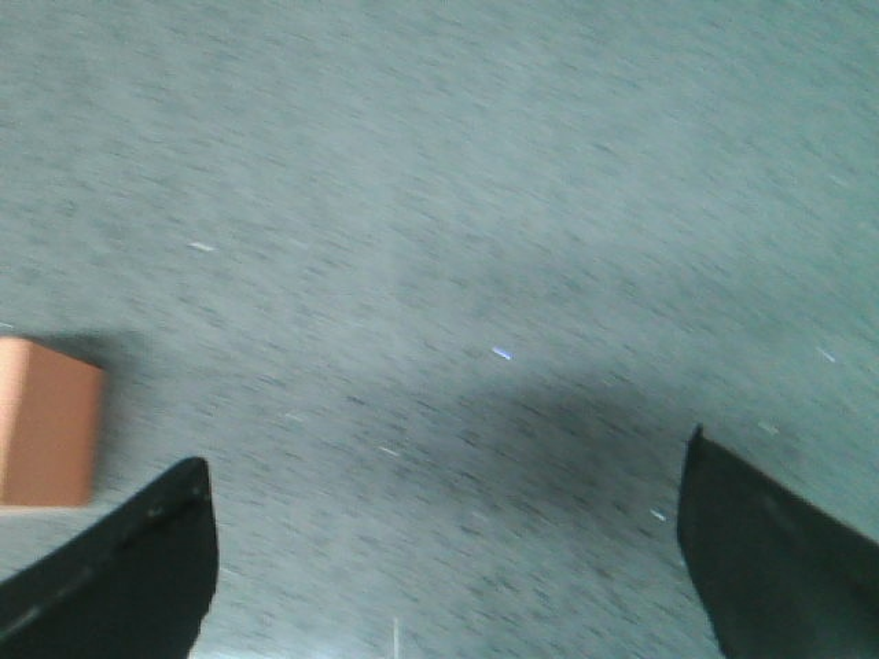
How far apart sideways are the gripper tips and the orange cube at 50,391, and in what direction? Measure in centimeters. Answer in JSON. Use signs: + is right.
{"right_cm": -14.8}
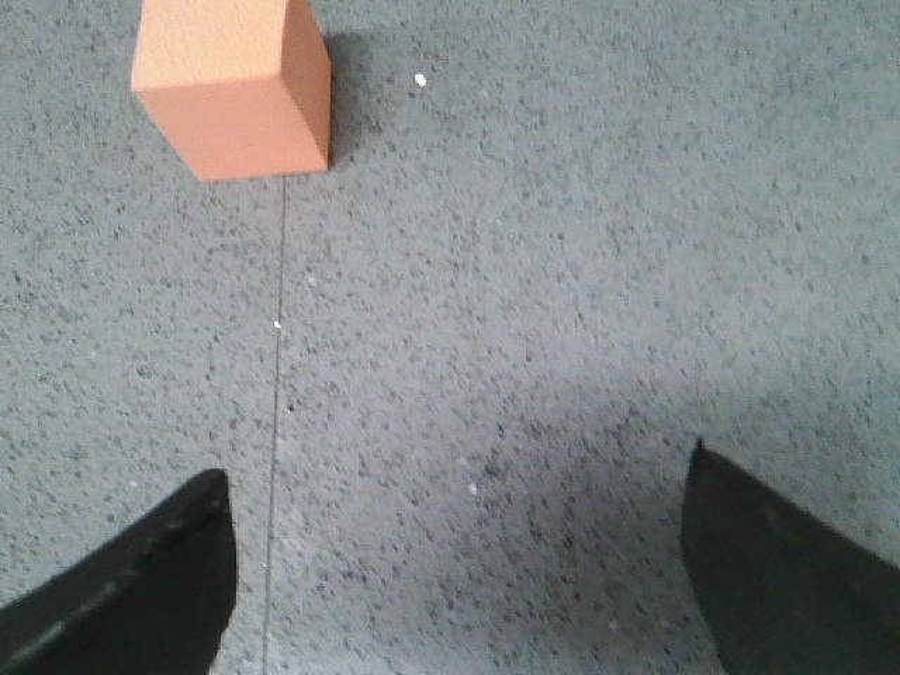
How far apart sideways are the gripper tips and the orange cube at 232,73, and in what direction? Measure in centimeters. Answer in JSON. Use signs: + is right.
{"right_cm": -8.4}
